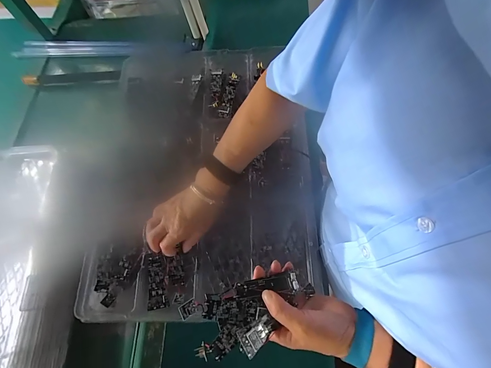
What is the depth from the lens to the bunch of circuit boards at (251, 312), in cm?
31.1
